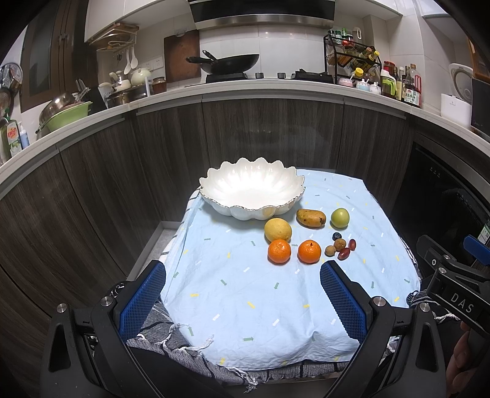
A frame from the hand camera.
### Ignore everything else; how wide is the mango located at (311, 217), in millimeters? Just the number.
43

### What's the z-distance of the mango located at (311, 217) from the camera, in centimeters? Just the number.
41.2

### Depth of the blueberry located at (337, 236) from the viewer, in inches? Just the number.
15.0

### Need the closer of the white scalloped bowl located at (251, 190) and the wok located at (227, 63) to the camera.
white scalloped bowl

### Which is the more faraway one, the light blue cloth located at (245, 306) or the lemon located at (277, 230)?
lemon

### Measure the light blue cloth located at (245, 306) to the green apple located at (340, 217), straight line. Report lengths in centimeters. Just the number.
28.7

